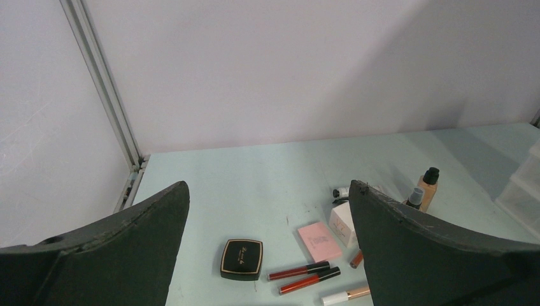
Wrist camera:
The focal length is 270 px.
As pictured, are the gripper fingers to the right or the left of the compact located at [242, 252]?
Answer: right
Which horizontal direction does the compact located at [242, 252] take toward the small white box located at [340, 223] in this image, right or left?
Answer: right
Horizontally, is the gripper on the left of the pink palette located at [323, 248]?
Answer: Yes.
